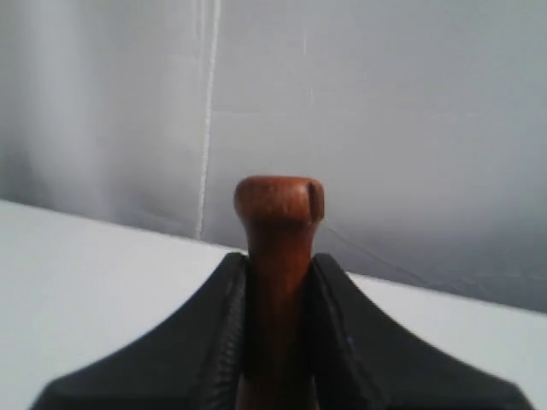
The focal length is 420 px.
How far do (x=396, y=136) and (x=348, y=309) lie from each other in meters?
0.41

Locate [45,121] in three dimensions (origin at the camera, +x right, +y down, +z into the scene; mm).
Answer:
(-308, -89, 576)

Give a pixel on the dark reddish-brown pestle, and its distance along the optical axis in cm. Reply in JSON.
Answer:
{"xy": [275, 257], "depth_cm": 10.6}

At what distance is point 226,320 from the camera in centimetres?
7.9

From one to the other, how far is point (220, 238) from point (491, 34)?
0.40 metres

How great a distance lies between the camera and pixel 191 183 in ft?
1.84

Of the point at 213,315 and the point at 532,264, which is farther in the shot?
the point at 532,264

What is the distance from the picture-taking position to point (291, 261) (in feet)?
0.35

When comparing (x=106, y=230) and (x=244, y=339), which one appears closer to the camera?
(x=244, y=339)

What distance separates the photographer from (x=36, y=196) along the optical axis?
636 mm

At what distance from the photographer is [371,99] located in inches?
18.15

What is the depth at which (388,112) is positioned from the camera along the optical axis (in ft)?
1.51

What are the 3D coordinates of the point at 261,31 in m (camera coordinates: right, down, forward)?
(-0.013, -0.171, 0.463)

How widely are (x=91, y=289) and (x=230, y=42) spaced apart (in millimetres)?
296

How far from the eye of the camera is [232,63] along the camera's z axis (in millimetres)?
484

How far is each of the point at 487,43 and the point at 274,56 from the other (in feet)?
0.70

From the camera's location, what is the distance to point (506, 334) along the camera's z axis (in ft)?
1.21

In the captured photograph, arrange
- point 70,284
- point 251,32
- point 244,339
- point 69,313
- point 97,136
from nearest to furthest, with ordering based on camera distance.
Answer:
1. point 244,339
2. point 69,313
3. point 70,284
4. point 251,32
5. point 97,136
